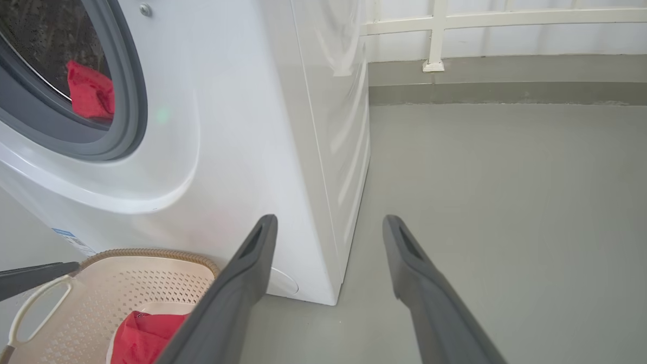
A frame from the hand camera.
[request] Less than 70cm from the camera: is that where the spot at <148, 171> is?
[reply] Yes
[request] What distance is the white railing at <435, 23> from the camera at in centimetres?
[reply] 79.8
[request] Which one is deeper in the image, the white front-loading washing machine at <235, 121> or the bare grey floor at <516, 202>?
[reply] bare grey floor
